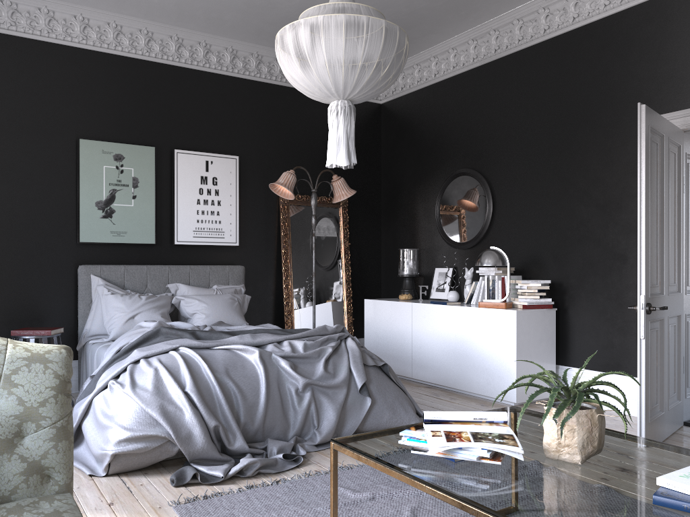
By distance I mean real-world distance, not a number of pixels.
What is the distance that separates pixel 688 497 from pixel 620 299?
3812mm

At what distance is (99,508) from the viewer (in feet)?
10.3

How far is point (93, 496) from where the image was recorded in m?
3.31

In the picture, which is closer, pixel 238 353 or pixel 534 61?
pixel 238 353

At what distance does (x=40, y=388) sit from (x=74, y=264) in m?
4.19

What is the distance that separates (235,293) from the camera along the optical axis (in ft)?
22.2

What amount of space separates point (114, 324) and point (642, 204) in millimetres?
4549

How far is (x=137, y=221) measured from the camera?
6380 millimetres

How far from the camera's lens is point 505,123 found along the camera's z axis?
6347 millimetres

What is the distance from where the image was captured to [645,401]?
13.2 ft

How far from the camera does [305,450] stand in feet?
13.4

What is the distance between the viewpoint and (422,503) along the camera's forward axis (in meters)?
3.18

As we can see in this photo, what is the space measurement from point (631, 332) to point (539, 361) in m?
0.83

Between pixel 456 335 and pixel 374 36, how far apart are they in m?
3.57

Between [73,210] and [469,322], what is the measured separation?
4.16 metres

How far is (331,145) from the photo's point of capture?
11.4 ft

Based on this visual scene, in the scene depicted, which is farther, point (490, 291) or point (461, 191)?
point (461, 191)

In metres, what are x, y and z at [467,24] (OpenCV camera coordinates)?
(1.33, -2.66, 6.47)

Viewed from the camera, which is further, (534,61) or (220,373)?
(534,61)

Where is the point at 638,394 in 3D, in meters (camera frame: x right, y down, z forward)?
(1.98, 0.83, 4.02)

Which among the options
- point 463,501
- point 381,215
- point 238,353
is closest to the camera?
point 463,501

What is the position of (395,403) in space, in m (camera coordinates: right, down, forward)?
(0.39, 1.03, 4.62)

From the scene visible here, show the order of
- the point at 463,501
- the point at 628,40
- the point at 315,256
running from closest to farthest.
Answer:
the point at 463,501 < the point at 628,40 < the point at 315,256
